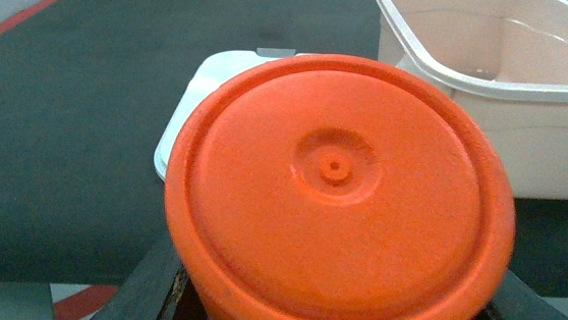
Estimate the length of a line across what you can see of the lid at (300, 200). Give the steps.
True span ≈ 5.3 cm
Edges: (165, 199), (512, 204)
Span in pixels = √((512 - 165)² + (204 - 199)²) = 347 px
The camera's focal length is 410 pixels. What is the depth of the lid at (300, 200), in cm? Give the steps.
Depth = focal length · true span / span in pixels = 410 · 5.3 / 347 = 6.3 cm
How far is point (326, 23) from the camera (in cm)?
88.7
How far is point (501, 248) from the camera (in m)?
0.06
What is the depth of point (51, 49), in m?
0.74
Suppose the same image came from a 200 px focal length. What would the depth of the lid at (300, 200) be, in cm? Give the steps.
Depth = focal length · true span / span in pixels = 200 · 5.3 / 347 = 3.1 cm
